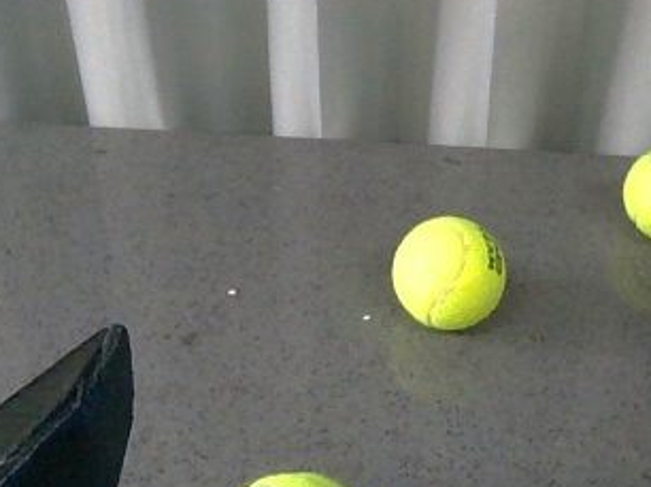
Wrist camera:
In this picture, how far from the camera is pixel (569, 234)? Reply in plain English.

Close to 59.8 centimeters.

Compute the depth of pixel (318, 462) in camera coordinates. Reply in plain English.

About 43.1 centimeters from the camera.

In this picture, how far from the camera is pixel (607, 252)? Reply in plain English.

Somewhere near 58.1 centimeters.

How far into the scene is pixel (52, 152), counting from the camera? Reply in plain English.

It's about 68.8 centimeters away.

From where this photo was taken, how far away is pixel (54, 101)? Reply in plain English.

Approximately 75.0 centimeters.

